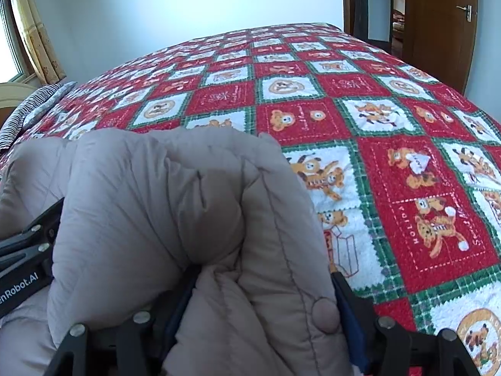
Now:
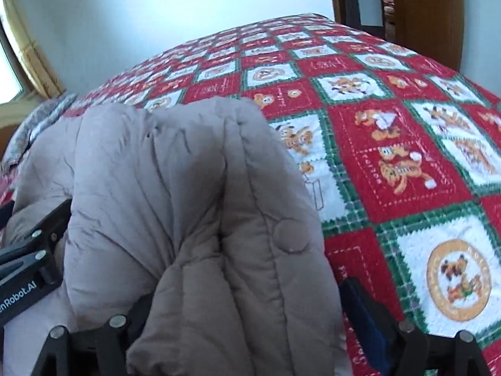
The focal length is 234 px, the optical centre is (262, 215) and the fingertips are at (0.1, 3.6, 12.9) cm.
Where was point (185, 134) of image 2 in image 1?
[200, 180]
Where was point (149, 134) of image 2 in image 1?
[157, 167]
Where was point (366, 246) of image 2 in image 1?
[401, 318]
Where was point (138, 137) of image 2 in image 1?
[144, 165]
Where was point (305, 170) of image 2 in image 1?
[338, 222]
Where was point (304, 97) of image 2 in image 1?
[329, 121]
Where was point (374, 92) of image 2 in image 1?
[405, 125]
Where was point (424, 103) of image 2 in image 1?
[453, 143]
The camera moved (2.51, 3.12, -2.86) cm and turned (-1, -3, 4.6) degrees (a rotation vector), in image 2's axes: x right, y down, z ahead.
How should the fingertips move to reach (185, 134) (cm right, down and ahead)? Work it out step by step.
In image 1: (200, 180)
Lens distortion: too large to triangulate
Depth by eye ≈ 11.6 cm
Right of the camera ≈ -4.1 cm
Down from the camera ≈ -4.4 cm
Offset = (right, down, depth) - fingertips = (-4.1, -4.4, 11.6) - (0.1, 3.6, 12.9) = (-4.2, -8.0, -1.3) cm
Between the fingers? no
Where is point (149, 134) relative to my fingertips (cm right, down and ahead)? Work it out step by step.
In image 1: (157, 167)
Lens distortion: too large to triangulate
Depth by eye ≈ 11.4 cm
Right of the camera ≈ -6.3 cm
Down from the camera ≈ -4.5 cm
Offset = (right, down, depth) - fingertips = (-6.3, -4.5, 11.4) - (0.1, 3.6, 12.9) = (-6.4, -8.1, -1.5) cm
Between the fingers? no
